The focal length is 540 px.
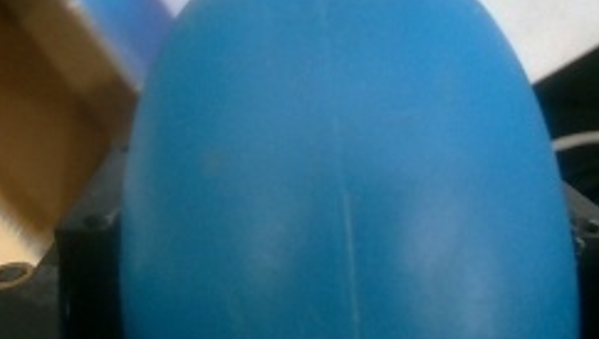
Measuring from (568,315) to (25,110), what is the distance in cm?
31.8

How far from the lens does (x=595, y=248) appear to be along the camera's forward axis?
8.1 cm

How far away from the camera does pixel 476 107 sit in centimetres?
7.2

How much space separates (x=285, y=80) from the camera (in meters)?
0.071

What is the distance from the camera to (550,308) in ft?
0.229

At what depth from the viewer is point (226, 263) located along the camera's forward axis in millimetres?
65

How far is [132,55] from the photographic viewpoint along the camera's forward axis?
23.8cm

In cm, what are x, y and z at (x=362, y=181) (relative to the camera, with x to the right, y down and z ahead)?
(0.7, 0.1, 6.6)

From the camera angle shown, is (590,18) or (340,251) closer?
(340,251)

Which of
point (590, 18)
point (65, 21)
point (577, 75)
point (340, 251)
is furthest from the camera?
point (577, 75)

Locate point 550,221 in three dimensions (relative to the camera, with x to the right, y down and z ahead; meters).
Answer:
(0.033, 0.007, 0.073)

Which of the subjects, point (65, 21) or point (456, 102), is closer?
point (456, 102)

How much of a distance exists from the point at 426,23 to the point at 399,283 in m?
0.037

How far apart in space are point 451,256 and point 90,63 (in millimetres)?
368

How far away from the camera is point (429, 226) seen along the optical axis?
6.5cm

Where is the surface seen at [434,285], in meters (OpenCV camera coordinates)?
(0.015, 0.013, 0.064)

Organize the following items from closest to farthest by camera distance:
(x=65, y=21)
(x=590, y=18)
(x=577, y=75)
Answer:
(x=65, y=21) → (x=590, y=18) → (x=577, y=75)

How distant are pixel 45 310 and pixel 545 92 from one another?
554mm

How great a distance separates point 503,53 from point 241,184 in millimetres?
44

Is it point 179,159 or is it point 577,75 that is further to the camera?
point 577,75

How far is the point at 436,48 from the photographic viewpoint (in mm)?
74

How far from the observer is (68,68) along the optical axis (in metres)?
0.378
